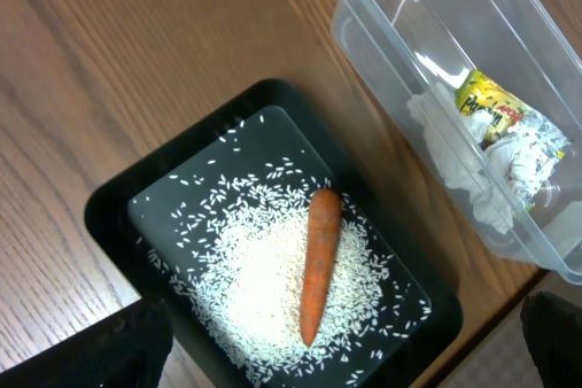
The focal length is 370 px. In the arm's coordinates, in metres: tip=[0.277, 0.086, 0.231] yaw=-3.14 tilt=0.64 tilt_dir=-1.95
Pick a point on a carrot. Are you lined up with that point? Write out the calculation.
Carrot: at (325, 208)
Where the gripper would land, going straight down: (270, 255)
Offset right in the image ~ 0.042 m
Offset up in the image ~ 0.041 m
Image right, in the arm's axes = (cos(yaw), sin(yaw)) = (cos(-3.14), sin(-3.14)) = (-1.000, -0.002)
Image up, in the arm's axes = (-sin(yaw), cos(yaw)) = (0.002, -1.000)
Move = offset right * image right + offset up * image up = 0.042 * (-1.000, -0.002) + 0.041 * (0.002, -1.000) = (-0.042, -0.041) m
Target = tip + move = (0.277, 0.086) + (-0.042, -0.041) = (0.235, 0.045) m
Length of the move = sqrt((-0.042)**2 + (-0.041)**2) = 0.059 m
Lined up (within 0.02 m)? 0.059 >= 0.02, so no
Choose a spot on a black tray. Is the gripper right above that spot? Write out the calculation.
Black tray: at (271, 99)
Where the gripper would land, going straight down: (270, 255)
Offset right in the image ~ -0.005 m
Offset up in the image ~ 0.138 m
Image right, in the arm's axes = (cos(yaw), sin(yaw)) = (cos(-3.14), sin(-3.14)) = (-1.000, -0.002)
Image up, in the arm's axes = (-sin(yaw), cos(yaw)) = (0.002, -1.000)
Move = offset right * image right + offset up * image up = -0.005 * (-1.000, -0.002) + 0.138 * (0.002, -1.000) = (0.005, -0.138) m
Target = tip + move = (0.277, 0.086) + (0.005, -0.138) = (0.282, -0.052) m
Length of the move = sqrt(0.005**2 + (-0.138)**2) = 0.138 m
Lined up (within 0.02 m)? 0.138 >= 0.02, so no
